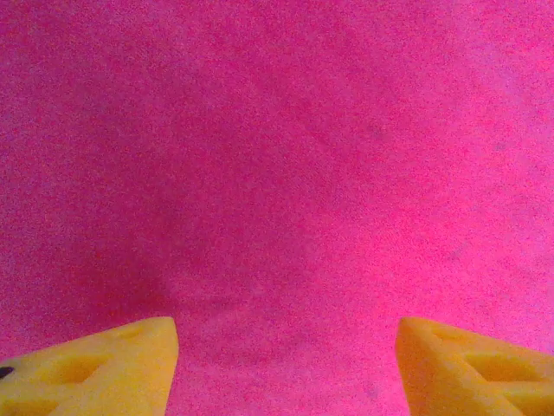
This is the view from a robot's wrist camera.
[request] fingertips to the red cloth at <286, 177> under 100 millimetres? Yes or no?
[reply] Yes.
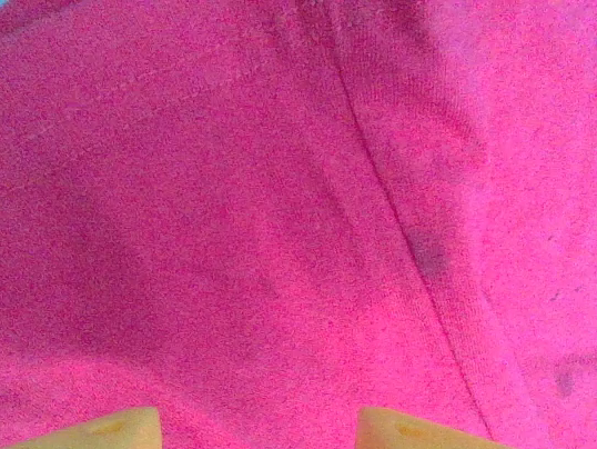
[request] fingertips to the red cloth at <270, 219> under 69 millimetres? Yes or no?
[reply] Yes.
